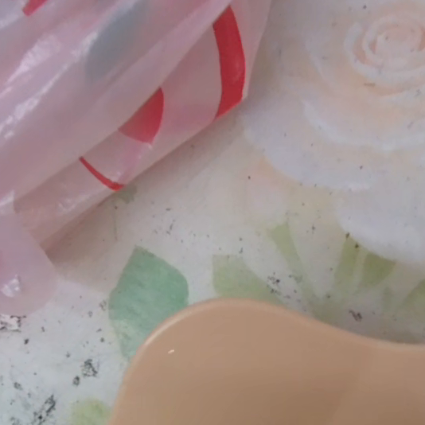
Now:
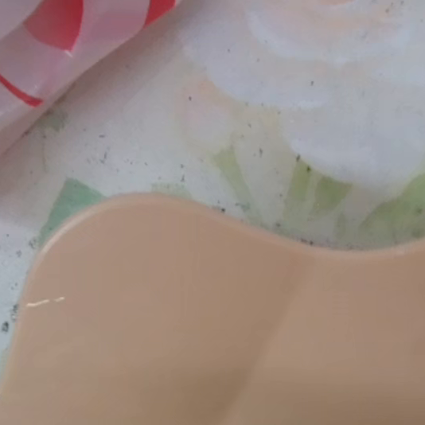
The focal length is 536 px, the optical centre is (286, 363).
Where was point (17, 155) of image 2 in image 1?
[90, 223]
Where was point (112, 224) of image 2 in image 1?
[204, 323]
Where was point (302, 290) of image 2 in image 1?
[362, 377]
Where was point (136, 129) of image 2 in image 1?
[199, 203]
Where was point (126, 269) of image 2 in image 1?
[212, 359]
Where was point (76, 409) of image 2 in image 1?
out of view
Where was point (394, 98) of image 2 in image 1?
out of view
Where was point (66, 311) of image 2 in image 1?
[158, 393]
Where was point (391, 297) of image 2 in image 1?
out of view
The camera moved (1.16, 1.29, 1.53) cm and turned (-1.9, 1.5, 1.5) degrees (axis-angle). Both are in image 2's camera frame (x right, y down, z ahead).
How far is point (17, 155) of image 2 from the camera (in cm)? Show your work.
Same point in image 1: (90, 223)
Lens distortion: small, but non-square pixels can throw off triangulation
Depth ≈ 18.2 cm
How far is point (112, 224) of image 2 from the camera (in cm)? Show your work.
Same point in image 1: (204, 323)
Lens distortion: small, but non-square pixels can throw off triangulation
Depth ≈ 9.9 cm
